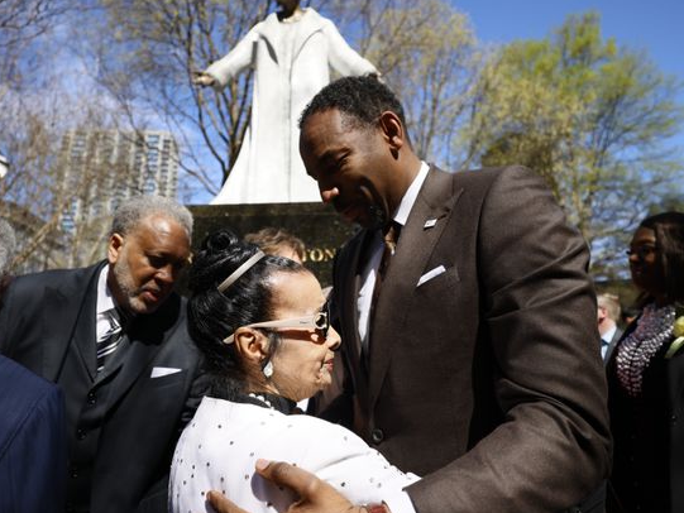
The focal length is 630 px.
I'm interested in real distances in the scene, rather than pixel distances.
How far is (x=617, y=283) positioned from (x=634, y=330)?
87.3 feet

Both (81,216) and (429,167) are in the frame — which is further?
(81,216)

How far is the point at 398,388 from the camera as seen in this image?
1.64 meters

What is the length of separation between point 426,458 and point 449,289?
1.38 ft

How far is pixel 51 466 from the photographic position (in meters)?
1.49

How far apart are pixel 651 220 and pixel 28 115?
1494cm

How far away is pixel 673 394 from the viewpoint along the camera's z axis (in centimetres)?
305

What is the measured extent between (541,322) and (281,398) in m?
0.72

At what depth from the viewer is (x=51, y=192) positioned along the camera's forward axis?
16412 millimetres

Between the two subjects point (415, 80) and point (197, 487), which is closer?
point (197, 487)

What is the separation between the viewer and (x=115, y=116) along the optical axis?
17.4 meters

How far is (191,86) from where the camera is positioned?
1705cm

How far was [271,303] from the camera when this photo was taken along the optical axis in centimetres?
180

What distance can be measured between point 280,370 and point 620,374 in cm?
236

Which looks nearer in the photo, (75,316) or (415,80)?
(75,316)

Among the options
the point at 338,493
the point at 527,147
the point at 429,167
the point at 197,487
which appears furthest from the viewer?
the point at 527,147

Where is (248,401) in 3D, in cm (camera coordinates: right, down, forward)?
(-24, 37, 160)

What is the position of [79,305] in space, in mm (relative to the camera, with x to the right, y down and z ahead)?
(-1351, 249, 3192)

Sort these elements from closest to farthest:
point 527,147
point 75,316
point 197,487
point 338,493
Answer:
point 338,493, point 197,487, point 75,316, point 527,147

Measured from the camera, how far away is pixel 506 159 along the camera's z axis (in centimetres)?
2173

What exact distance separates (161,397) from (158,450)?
0.23 metres

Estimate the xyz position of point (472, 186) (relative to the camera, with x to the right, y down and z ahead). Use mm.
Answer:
(357, -194, 1735)

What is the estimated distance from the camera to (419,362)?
63.9 inches
